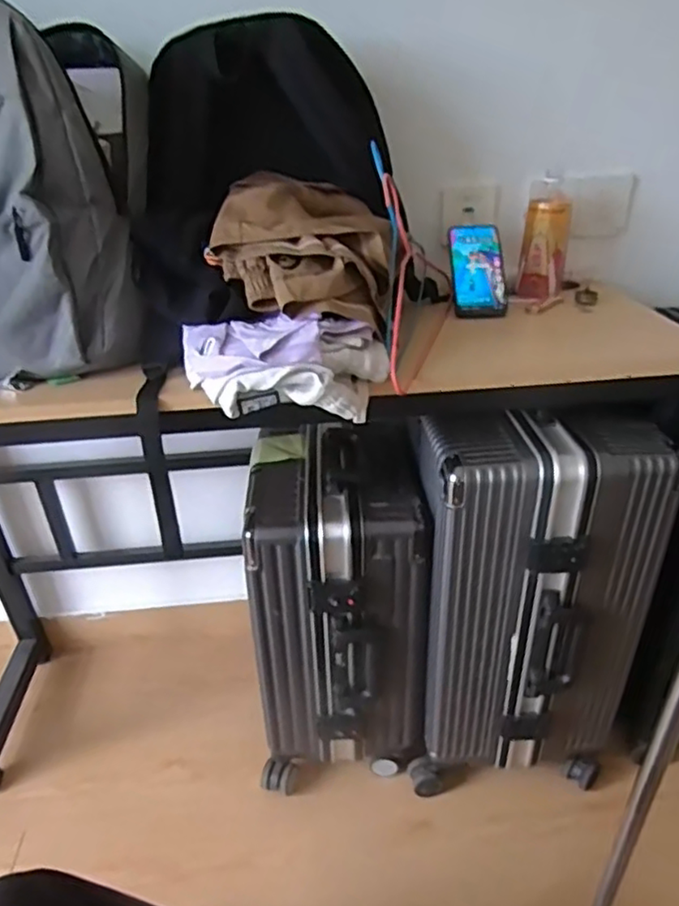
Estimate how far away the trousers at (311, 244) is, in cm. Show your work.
Edges: (210, 235), (395, 272)
Real size ≈ 22.6 cm
Apparent size = √((395 - 210)² + (272 - 235)²) = 189 px
Focal length ≈ 640 px
Depth = focal length · real size / apparent size = 640 · 22.6 / 189 = 76.5 cm
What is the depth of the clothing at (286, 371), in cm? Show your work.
Edges: (183, 362), (388, 370)
Real size ≈ 23.0 cm
Apparent size = √((388 - 183)² + (370 - 362)²) = 205 px
Depth = focal length · real size / apparent size = 640 · 23.0 / 205 = 71.8 cm
